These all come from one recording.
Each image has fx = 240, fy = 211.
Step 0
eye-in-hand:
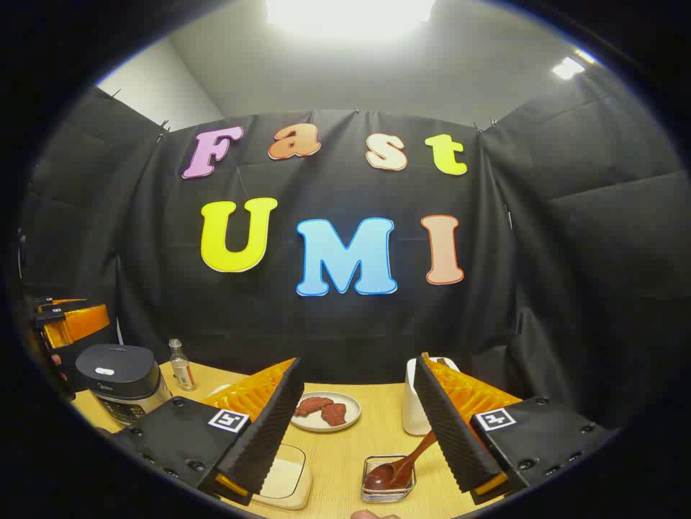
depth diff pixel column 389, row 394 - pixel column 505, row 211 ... -10 inches
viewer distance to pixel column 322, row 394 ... 21 inches
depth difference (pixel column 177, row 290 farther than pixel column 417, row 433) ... 14 inches
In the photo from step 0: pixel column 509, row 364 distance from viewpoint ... 24 inches
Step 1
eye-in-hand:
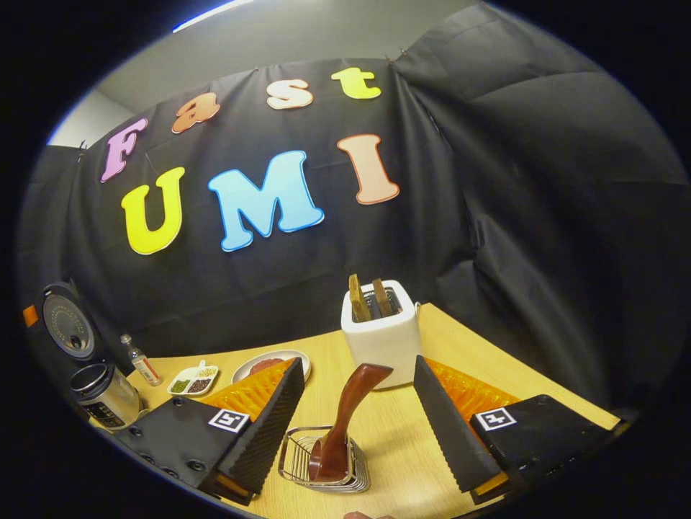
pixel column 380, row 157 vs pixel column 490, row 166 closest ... pixel column 490, row 166
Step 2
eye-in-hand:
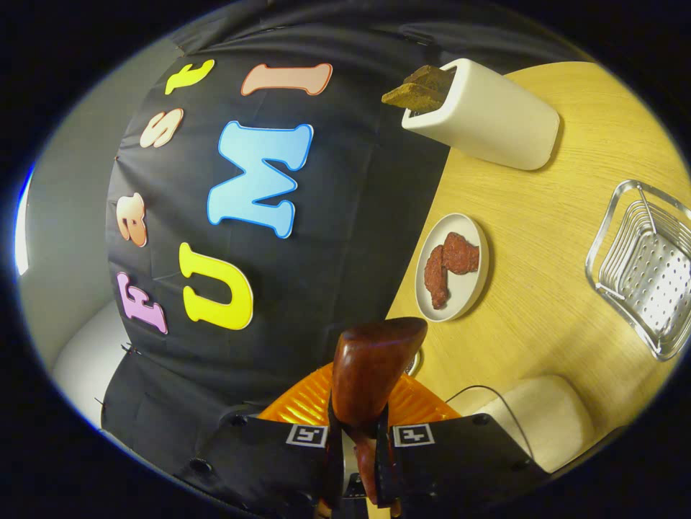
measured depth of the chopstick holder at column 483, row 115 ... 6 inches
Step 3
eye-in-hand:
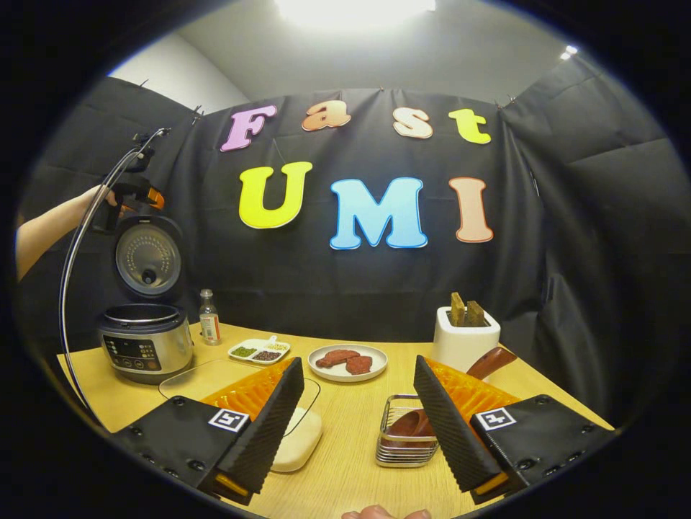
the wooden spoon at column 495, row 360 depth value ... 7 inches
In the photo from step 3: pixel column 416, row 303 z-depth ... 29 inches
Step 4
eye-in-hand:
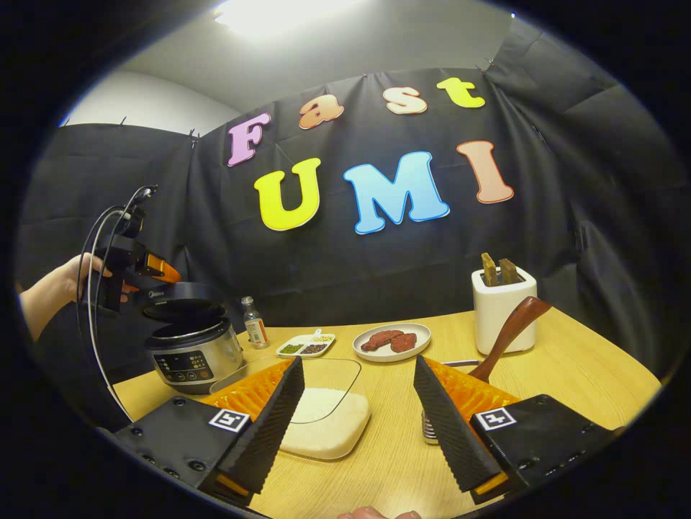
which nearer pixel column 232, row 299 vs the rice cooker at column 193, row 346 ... the rice cooker at column 193, row 346
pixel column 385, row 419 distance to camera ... 10 inches
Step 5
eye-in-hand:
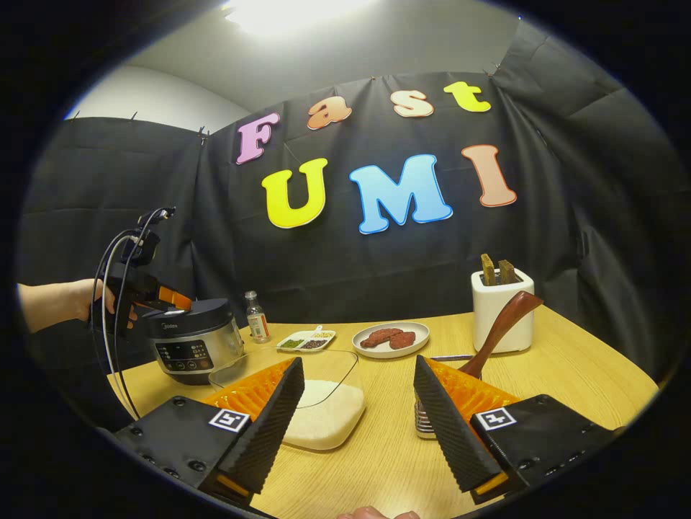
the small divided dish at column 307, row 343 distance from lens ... 23 inches
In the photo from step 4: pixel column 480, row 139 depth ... 27 inches
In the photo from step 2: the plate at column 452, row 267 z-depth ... 14 inches
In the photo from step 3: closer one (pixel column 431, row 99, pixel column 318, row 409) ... pixel column 318, row 409
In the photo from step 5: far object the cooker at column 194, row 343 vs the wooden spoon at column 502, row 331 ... the cooker
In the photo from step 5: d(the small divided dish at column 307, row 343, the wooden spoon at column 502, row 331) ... 21 inches
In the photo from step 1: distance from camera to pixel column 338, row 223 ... 28 inches
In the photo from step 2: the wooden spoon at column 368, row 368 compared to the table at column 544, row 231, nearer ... the wooden spoon
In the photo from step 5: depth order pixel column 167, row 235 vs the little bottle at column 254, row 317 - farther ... pixel column 167, row 235
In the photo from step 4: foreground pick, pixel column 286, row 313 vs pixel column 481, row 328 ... pixel column 481, row 328
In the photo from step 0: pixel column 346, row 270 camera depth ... 30 inches
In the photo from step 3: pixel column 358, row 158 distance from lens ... 32 inches
